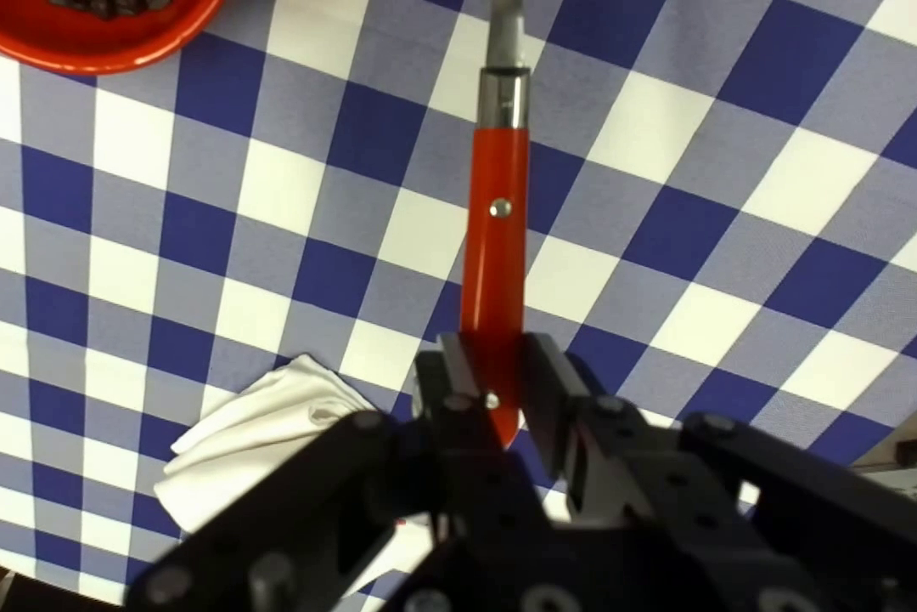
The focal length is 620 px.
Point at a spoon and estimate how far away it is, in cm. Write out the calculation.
Location: (495, 229)
Edge pixels: (467, 220), (527, 223)
Span in pixels = √((527 - 467)² + (223 - 220)²) = 60 px
Actual span ≈ 1.5 cm
Depth = focal length · actual span / span in pixels = 620 · 1.5 / 60 = 15.5 cm
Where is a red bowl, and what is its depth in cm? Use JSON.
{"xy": [81, 53], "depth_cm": 25.8}
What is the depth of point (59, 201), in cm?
35.4
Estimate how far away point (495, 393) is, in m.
0.16
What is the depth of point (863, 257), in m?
0.31
